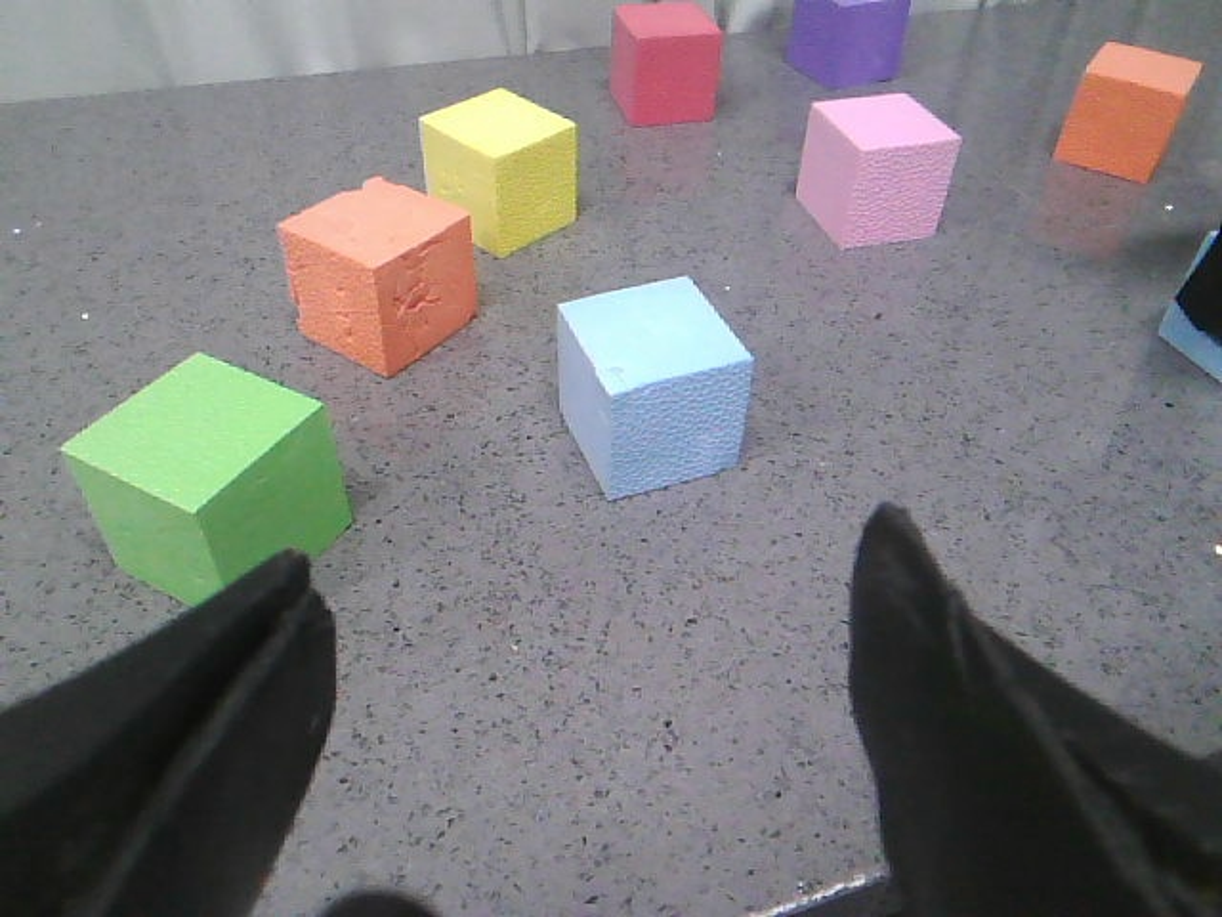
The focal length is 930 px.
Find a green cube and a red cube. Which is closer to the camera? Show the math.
Green cube: pixel (210, 472), depth ≈ 30.1 cm
Red cube: pixel (663, 42), depth ≈ 60.6 cm
Depths: 30.1 < 60.6
Answer: green cube
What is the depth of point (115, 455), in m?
0.306
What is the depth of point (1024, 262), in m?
0.523
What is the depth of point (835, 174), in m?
0.520
